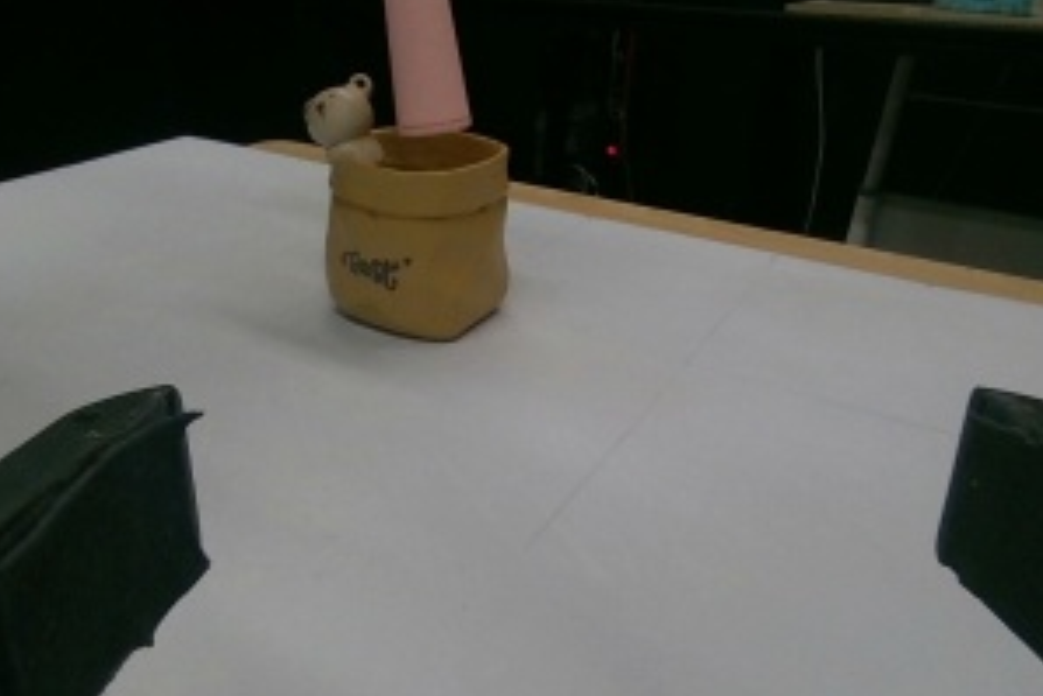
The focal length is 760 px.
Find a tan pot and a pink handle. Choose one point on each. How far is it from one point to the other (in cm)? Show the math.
Tan pot: at (414, 250), depth ≈ 31.7 cm
Pink handle: at (418, 12), depth ≈ 30.0 cm
Gap across the image ≈ 9.2 cm
Depth gap = 31.7 - 30.0 = 1.7 cm
Distance = √(gap across the image² + depth gap²) = √(9.2² + 1.7²) = 9.4 cm
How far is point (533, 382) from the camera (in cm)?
31.1
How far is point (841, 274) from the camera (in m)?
0.408
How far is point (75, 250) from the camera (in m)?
0.436
